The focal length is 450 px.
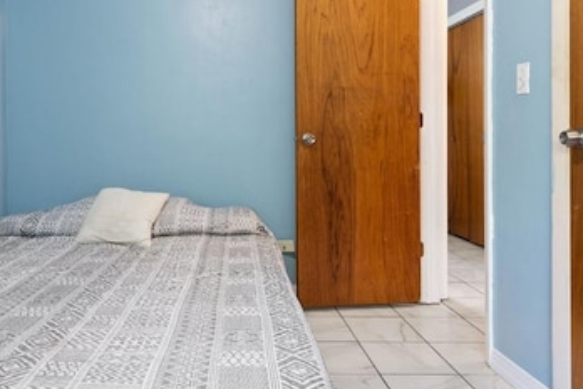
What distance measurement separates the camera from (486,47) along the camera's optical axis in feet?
6.47

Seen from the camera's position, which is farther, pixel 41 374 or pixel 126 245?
pixel 126 245

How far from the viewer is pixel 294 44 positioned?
263 cm

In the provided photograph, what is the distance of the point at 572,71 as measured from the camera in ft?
5.09

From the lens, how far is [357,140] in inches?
101

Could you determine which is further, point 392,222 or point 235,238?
point 392,222

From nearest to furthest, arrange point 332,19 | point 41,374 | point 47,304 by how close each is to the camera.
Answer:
point 41,374
point 47,304
point 332,19

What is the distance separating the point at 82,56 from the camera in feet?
8.11

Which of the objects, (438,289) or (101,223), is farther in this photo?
(438,289)

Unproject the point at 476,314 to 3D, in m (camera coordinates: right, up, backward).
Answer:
(0.95, -0.61, -2.67)

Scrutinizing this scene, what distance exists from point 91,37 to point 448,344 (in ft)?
8.09

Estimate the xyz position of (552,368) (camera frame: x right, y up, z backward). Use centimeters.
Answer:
(85, -56, -176)

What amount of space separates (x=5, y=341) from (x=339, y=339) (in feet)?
5.04

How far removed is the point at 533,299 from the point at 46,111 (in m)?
2.56

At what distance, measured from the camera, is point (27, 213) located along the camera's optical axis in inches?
90.0

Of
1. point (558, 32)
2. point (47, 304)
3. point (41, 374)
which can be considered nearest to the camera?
point (41, 374)

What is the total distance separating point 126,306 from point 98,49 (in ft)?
5.87

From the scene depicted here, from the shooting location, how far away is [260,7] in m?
2.60

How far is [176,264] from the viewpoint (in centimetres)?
179

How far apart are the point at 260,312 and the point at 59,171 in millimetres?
1857

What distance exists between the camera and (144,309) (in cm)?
129

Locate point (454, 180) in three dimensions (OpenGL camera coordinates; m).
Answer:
(1.48, 0.17, -4.51)

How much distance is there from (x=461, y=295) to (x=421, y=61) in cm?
141
